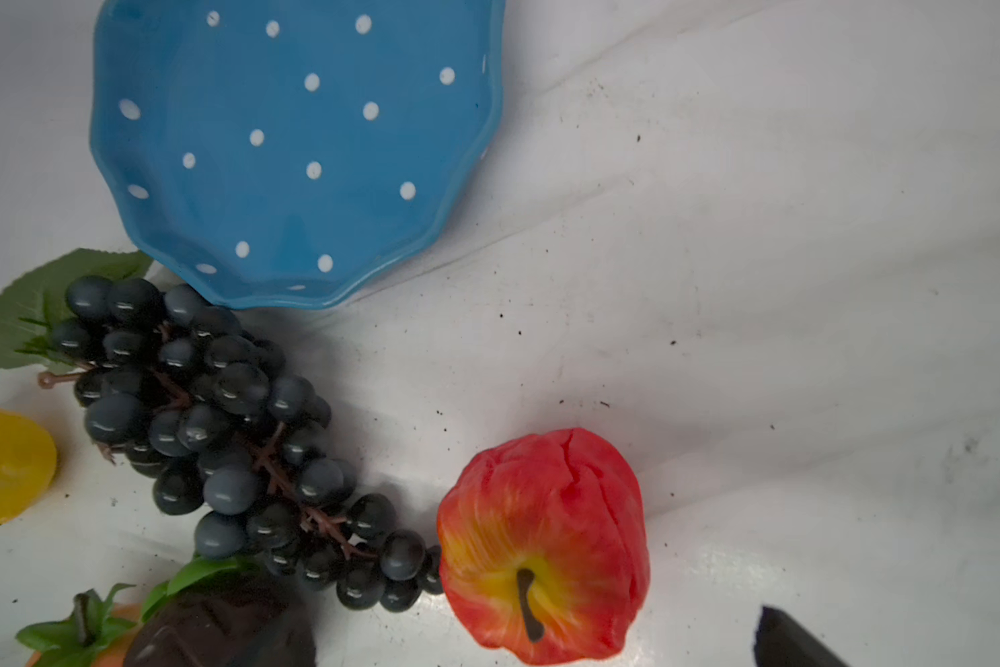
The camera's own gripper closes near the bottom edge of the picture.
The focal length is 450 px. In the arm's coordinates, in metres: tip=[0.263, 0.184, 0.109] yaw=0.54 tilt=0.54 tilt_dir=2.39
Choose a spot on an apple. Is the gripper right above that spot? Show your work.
Apple: at (545, 565)
Spot straight below the gripper: (554, 587)
Gap right in the picture ≈ -0.002 m
Gap up in the picture ≈ 0.006 m
Picture right, in the arm's axes = (cos(yaw), sin(yaw)) = (cos(0.54), sin(0.54)) = (0.858, 0.514)
Picture up, in the arm's axes = (-sin(yaw), cos(yaw)) = (-0.514, 0.858)
Move = gap right · picture right + gap up · picture up = -0.002 · (0.858, 0.514) + 0.006 · (-0.514, 0.858) = (-0.005, 0.004) m
New position = tip + move = (0.263, 0.184) + (-0.005, 0.004) = (0.258, 0.188) m
Distance to move = √((-0.005)² + 0.004²) = 0.006 m
Lined up (within 0.02 m)? 0.006 < 0.02, so yes
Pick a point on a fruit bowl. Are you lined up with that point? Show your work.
Fruit bowl: at (294, 127)
Spot straight below the gripper: (554, 587)
Gap right in the picture ≈ -0.126 m
Gap up in the picture ≈ 0.168 m
Picture right, in the arm's axes = (cos(yaw), sin(yaw)) = (cos(0.54), sin(0.54)) = (0.858, 0.514)
Picture up, in the arm's axes = (-sin(yaw), cos(yaw)) = (-0.514, 0.858)
Move = gap right · picture right + gap up · picture up = -0.126 · (0.858, 0.514) + 0.168 · (-0.514, 0.858) = (-0.194, 0.079) m
New position = tip + move = (0.263, 0.184) + (-0.194, 0.079) = (0.069, 0.263) m
Distance to move = √((-0.194)² + 0.079²) = 0.209 m
Lined up (within 0.02 m)? 0.209 ≥ 0.02, so no
